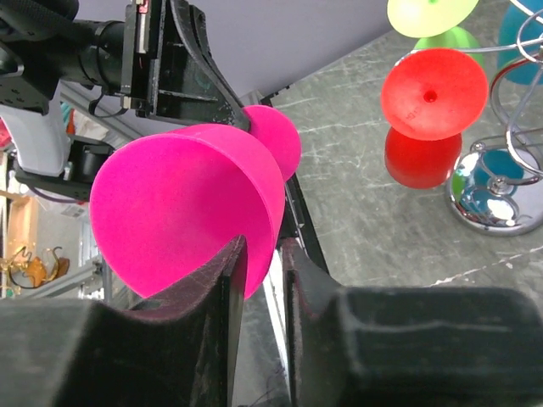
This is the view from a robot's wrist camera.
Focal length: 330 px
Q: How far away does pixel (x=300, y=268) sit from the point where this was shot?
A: Pixel (x=300, y=268) sits about 102 mm away.
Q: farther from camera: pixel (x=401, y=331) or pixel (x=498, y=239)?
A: My answer is pixel (x=498, y=239).
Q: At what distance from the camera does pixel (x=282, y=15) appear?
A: The camera is 652 mm from pixel (x=282, y=15).
